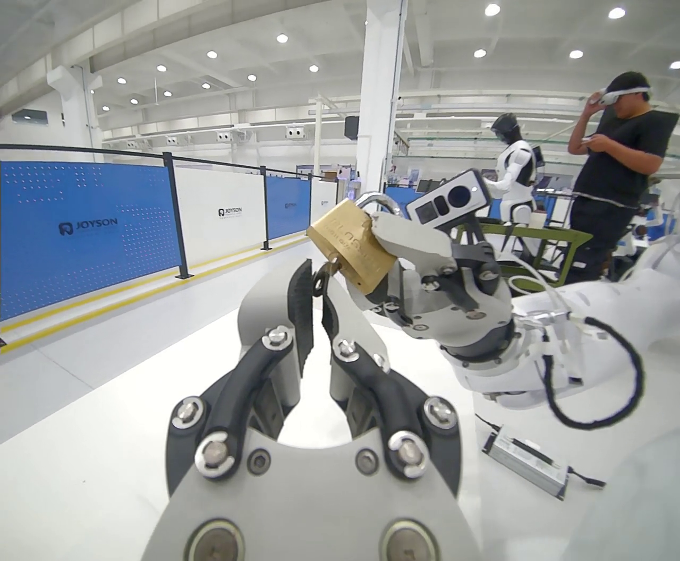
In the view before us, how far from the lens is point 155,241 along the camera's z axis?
224.8cm

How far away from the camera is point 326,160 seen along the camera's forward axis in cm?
616.4

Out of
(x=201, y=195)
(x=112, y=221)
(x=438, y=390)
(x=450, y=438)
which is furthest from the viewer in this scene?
(x=201, y=195)

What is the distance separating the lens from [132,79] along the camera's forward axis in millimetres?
6124

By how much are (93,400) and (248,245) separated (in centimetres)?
322.3

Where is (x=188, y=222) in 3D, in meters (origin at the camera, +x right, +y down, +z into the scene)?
(-1.342, -0.618, 2.533)

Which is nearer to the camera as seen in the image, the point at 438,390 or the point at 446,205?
the point at 446,205

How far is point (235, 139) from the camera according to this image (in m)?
6.368

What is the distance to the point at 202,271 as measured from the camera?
263.4cm

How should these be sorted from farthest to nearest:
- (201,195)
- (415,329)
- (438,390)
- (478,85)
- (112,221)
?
(478,85), (201,195), (112,221), (438,390), (415,329)

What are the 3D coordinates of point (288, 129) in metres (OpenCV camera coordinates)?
(-0.812, -3.722, 6.056)

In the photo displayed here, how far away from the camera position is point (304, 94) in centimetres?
591.2

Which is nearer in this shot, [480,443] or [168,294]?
[480,443]

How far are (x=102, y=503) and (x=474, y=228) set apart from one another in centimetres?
49.5

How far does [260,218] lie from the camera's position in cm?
358.0

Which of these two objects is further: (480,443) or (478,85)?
(478,85)

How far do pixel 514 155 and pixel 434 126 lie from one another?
479.7cm

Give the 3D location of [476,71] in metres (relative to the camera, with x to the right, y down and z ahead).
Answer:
(3.304, -4.501, 5.061)

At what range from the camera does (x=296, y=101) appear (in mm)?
6008

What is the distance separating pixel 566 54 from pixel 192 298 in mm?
8021

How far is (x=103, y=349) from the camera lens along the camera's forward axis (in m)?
1.423

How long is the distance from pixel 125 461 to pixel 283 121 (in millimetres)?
7198

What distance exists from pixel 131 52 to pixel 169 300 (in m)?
7.268
